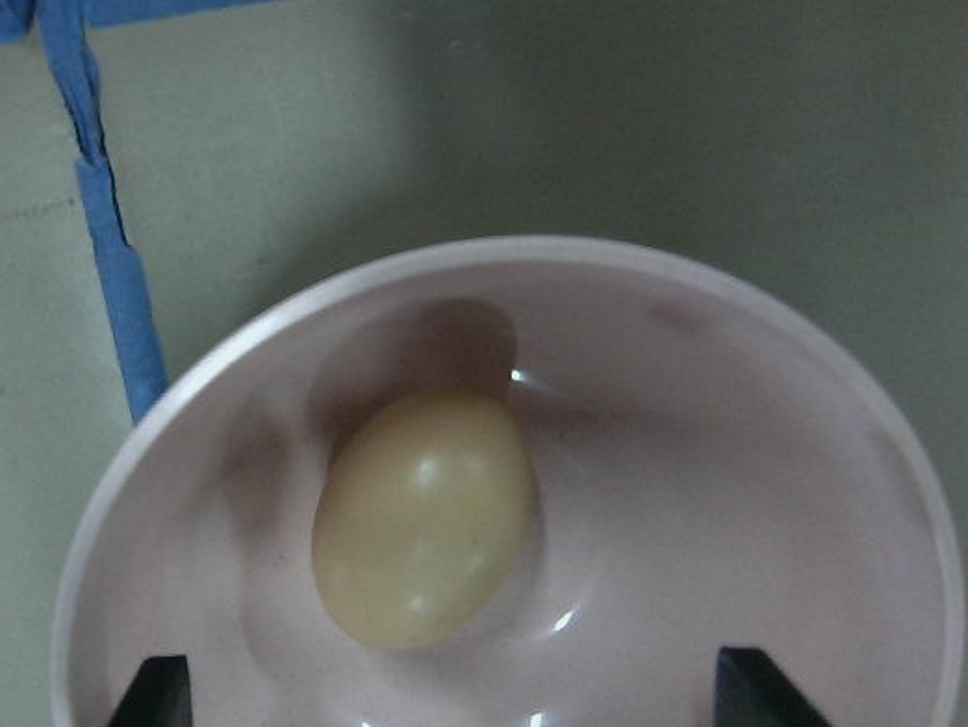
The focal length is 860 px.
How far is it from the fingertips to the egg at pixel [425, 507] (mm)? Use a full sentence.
The gap from the gripper tips to the egg at pixel [425, 507] is around 31 mm.

